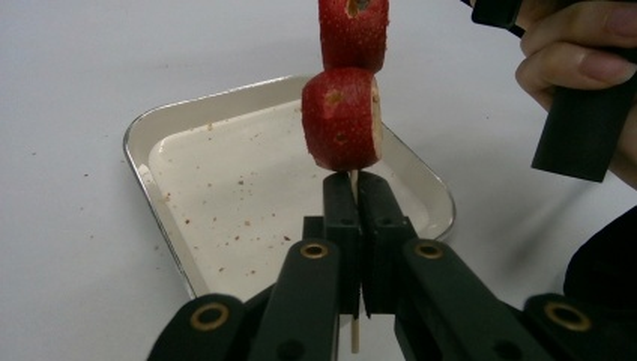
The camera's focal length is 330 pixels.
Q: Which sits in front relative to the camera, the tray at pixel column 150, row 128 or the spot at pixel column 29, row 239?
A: the spot at pixel column 29, row 239
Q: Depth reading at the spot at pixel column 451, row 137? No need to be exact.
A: ~0.26 m
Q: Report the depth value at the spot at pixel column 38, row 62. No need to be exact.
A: ~0.22 m
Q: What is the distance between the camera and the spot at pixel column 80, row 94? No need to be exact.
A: ~0.21 m
